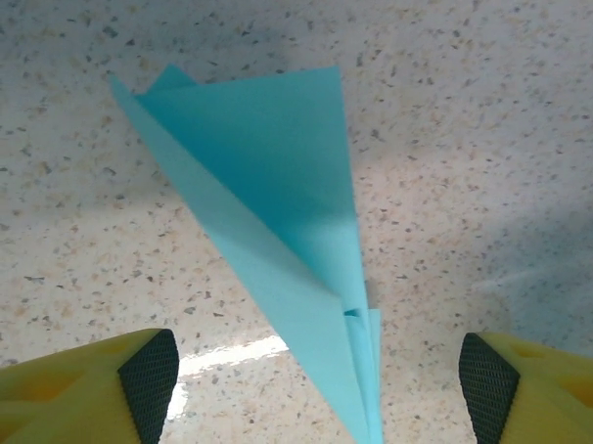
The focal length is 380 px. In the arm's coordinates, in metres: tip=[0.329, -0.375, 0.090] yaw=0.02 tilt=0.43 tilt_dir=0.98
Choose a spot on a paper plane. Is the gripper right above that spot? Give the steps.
Paper plane: pixel (274, 219)
Spot straight below the gripper: (276, 270)
Gap right in the image: about 0.000 m
Gap up in the image: about 0.021 m
Image right, in the arm's axes = (cos(yaw), sin(yaw)) = (cos(0.02), sin(0.02)) = (1.000, 0.020)
Image up, in the arm's axes = (-sin(yaw), cos(yaw)) = (-0.020, 1.000)
Move = gap right * image right + gap up * image up = 0.000 * (1.000, 0.020) + 0.021 * (-0.020, 1.000) = (0.000, 0.021) m
New position = tip + move = (0.329, -0.375) + (0.000, 0.021) = (0.329, -0.354) m
Length of the move = sqrt(0.000^2 + 0.021^2) = 0.021 m
Lined up (within 0.02 m)? 0.021 >= 0.02, so no
